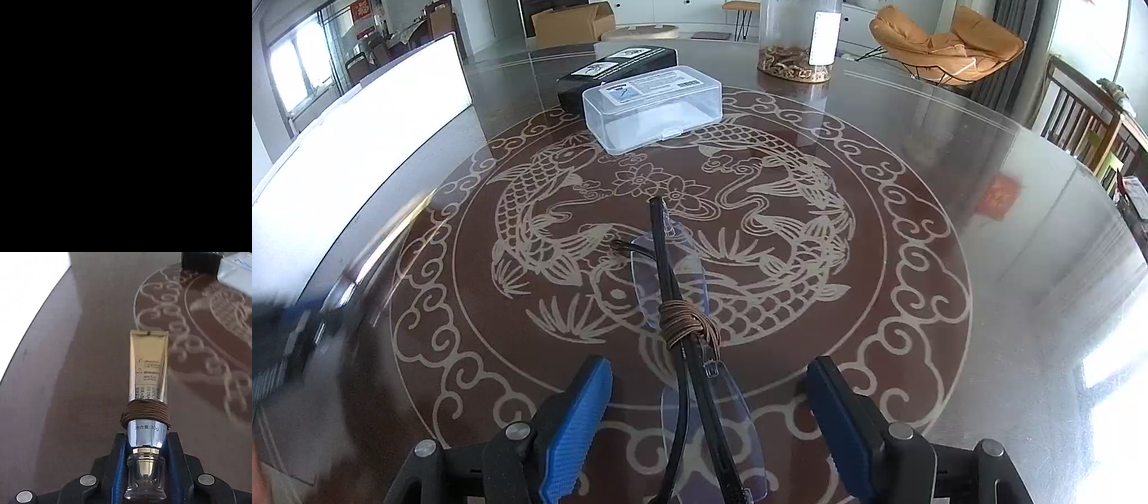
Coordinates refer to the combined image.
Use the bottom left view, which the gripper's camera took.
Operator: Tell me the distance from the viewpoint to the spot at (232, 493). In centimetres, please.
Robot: 5.9 cm
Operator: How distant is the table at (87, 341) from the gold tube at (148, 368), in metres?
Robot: 0.082 m
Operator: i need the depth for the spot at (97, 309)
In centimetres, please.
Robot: 22.0 cm
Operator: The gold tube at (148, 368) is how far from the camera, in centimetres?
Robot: 13.1 cm
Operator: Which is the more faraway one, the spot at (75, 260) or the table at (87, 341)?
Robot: the spot at (75, 260)
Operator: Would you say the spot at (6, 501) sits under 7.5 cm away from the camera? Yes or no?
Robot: no
